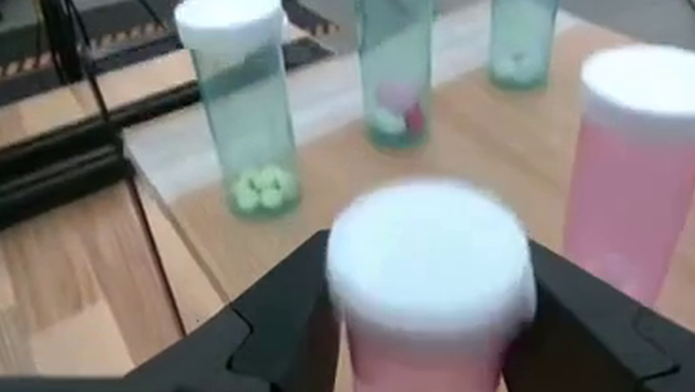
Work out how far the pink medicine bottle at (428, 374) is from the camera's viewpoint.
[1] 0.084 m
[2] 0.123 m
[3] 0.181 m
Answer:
1
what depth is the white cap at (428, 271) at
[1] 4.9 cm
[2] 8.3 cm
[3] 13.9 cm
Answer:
2
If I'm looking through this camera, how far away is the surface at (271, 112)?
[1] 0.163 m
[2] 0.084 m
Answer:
1
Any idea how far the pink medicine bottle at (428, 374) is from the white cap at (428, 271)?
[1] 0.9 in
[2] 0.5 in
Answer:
2
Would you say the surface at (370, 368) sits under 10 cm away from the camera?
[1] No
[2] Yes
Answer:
2
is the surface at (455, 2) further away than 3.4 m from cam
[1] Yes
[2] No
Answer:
2
